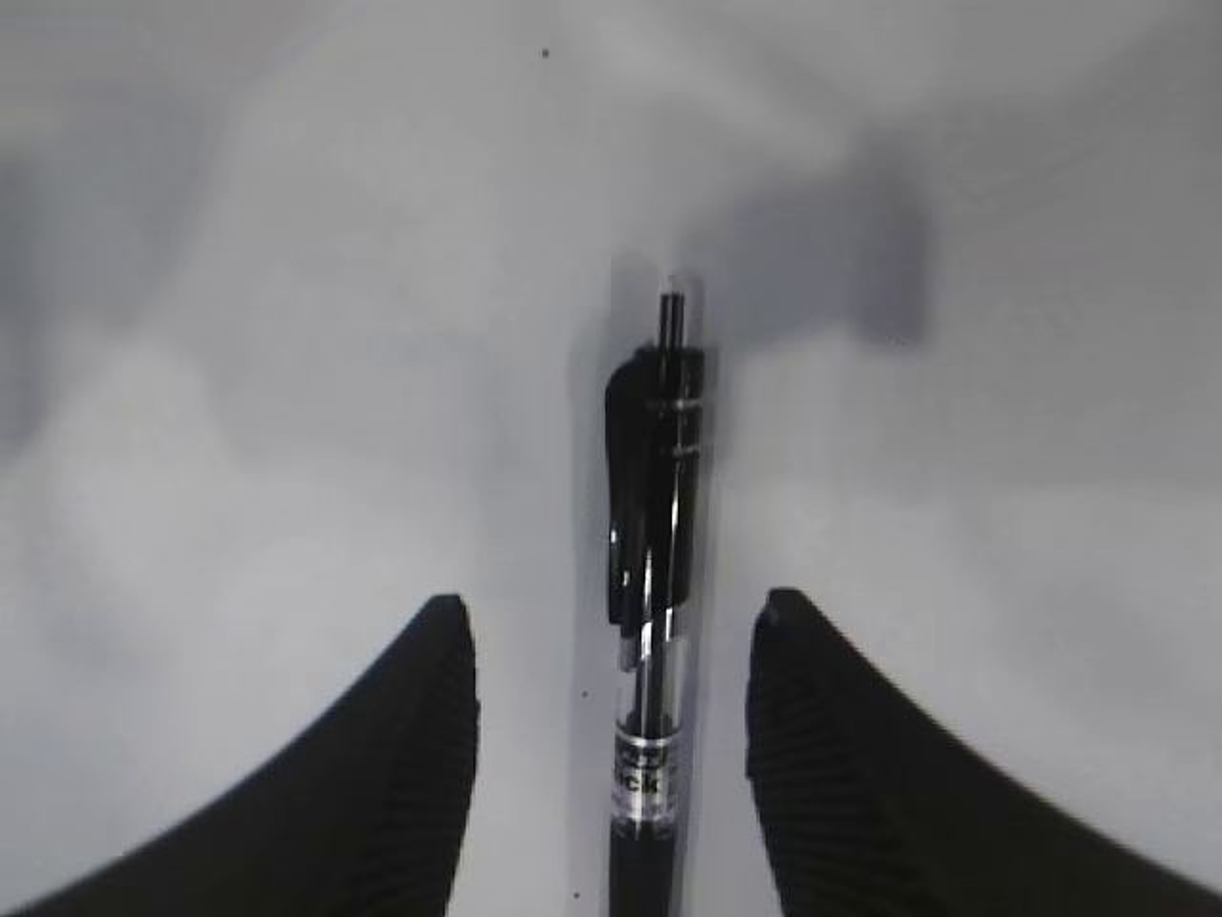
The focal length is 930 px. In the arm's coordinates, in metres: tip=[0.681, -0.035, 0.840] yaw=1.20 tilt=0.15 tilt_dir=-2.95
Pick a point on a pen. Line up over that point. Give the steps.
Pen: at (655, 390)
Spot straight below the gripper: (617, 514)
Error right in the picture ≈ 0.006 m
Error up in the picture ≈ 0.021 m
Picture right, in the arm's axes = (cos(yaw), sin(yaw)) = (cos(1.20), sin(1.20)) = (0.362, 0.932)
Picture up, in the arm's axes = (-sin(yaw), cos(yaw)) = (-0.932, 0.362)
Move = error right · picture right + error up · picture up = 0.006 · (0.362, 0.932) + 0.021 · (-0.932, 0.362) = (-0.017, 0.013) m
Goal = tip + move = (0.681, -0.035) + (-0.017, 0.013) = (0.664, -0.022) m
Length of the move = √((-0.017)² + 0.013²) = 0.021 m
Lined up before the move (within 0.02 m)? 0.021 ≥ 0.02, so no
